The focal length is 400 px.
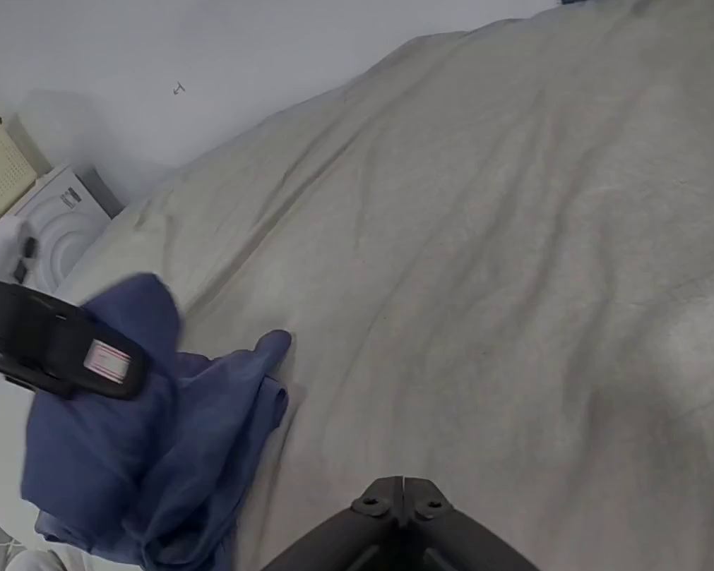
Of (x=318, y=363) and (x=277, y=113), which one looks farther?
(x=277, y=113)

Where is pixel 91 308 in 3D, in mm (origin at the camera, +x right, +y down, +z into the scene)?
(-165, 12, 215)

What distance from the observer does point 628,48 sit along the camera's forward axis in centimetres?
37.8

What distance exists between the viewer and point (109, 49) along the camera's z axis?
3.729 feet

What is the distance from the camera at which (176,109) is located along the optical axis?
1.281 m

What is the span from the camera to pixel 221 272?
45.1 centimetres

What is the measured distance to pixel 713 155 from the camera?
207 mm

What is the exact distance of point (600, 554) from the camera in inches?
4.44

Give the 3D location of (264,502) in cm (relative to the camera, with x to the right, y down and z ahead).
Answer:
(-5.8, 12.7, 21.2)

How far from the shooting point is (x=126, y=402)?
199mm

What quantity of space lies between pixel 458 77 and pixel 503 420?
0.558 m

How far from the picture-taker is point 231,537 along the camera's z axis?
0.671 ft

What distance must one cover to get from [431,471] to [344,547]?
0.398ft

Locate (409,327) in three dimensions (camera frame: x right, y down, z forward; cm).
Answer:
(3.3, 2.7, 25.2)

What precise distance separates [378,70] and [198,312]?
0.742 m

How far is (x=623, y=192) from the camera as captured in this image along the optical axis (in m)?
0.232

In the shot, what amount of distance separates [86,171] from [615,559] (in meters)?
2.066

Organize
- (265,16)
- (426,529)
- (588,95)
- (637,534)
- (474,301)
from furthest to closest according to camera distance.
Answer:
(265,16) > (588,95) > (474,301) > (637,534) > (426,529)

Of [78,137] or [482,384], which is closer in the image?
[482,384]

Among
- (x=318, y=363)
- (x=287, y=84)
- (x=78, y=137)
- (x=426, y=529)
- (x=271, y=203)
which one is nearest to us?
(x=426, y=529)

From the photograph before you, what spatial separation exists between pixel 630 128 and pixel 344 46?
0.999 metres

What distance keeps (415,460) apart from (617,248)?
0.170 m

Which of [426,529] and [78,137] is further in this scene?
[78,137]
